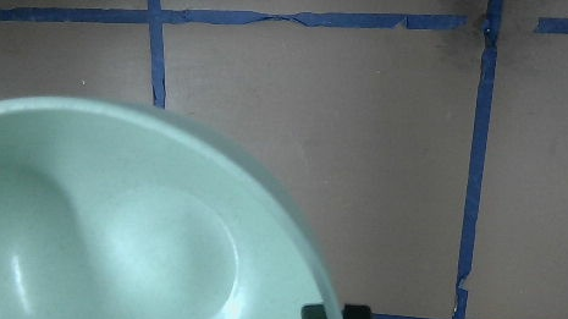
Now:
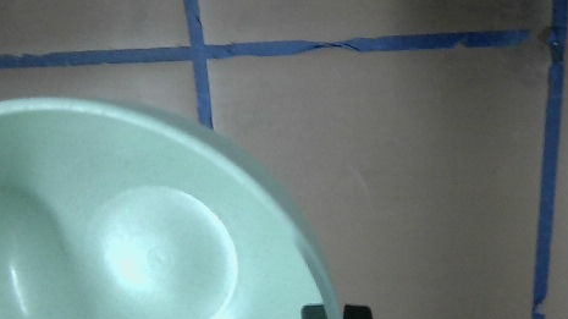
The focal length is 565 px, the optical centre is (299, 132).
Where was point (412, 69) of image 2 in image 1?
[354, 45]
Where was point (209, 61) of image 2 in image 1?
[164, 26]
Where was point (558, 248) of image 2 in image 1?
[484, 228]
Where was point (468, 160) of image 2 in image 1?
[403, 137]
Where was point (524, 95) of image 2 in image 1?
[458, 79]
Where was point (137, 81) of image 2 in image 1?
[96, 39]
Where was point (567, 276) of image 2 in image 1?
[491, 255]
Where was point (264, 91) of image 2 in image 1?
[215, 57]
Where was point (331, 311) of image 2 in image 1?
on the gripper
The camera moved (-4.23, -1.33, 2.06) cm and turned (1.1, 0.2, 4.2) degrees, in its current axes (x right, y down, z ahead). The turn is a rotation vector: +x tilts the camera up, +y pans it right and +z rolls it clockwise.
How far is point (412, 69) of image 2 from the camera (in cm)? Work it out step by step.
In image 1: (354, 45)
Lens distortion: small
Corrected for the turn = (354, 45) rotated by (-1.1, -0.2, -4.2) degrees = (346, 52)
Disparity in x = 346 - 412 = -66 px
Pixels from centre = 346 - 299 = 47 px
Depth = (focal length · move right - pixels from centre · move ahead) / disparity = (565 · (-4.23) - 47 · 2.06) / (-66) = (-2389.95 - 96.82) / (-66) = -2486.77 / (-66) = 37.7 cm
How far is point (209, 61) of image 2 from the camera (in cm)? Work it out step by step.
In image 1: (164, 26)
Lens distortion: small
Corrected for the turn = (164, 26) rotated by (-1.1, -0.2, -4.2) degrees = (155, 47)
Disparity in x = 155 - 209 = -54 px
Pixels from centre = 155 - 299 = -144 px
Depth = (focal length · move right - pixels from centre · move ahead) / disparity = (565 · (-4.23) - (-144) · 2.06) / (-54) = (-2389.95 - (-296.64)) / (-54) = -2093.31 / (-54) = 38.8 cm
